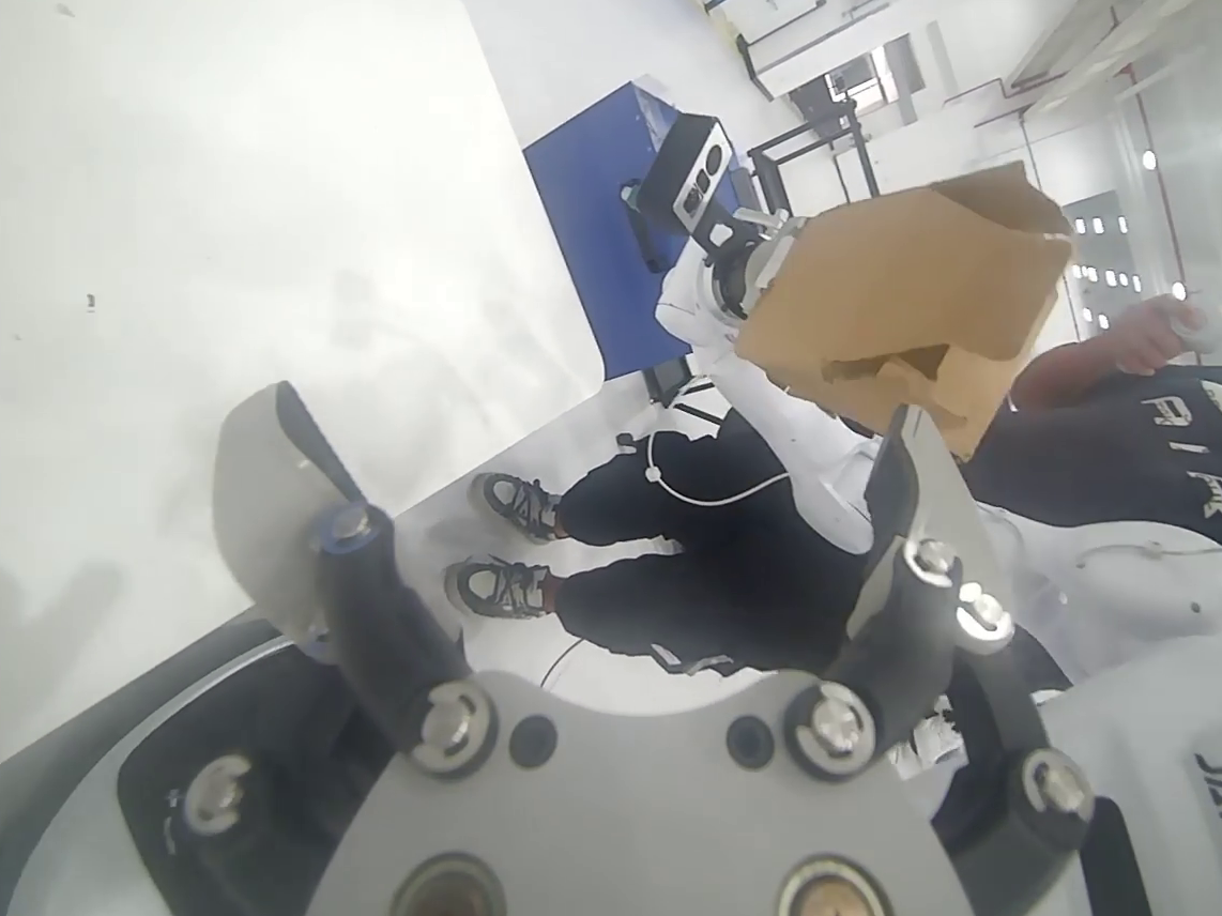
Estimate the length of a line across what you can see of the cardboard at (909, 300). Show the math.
Real size ~ 9.3 cm
Edges: (843, 414), (986, 170)
Apparent size = sqrt((986 - 843)**2 + (414 - 170)**2) = 283 px
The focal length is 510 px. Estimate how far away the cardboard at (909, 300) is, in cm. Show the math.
Depth = focal length * real size / apparent size = 510 * 9.3 / 283 = 16.8 cm
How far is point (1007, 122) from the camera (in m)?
6.146
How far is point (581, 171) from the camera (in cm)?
78.7
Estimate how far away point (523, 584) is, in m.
1.289
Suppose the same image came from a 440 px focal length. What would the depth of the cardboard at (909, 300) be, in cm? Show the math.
Depth = focal length * real size / apparent size = 440 * 9.3 / 283 = 14.5 cm
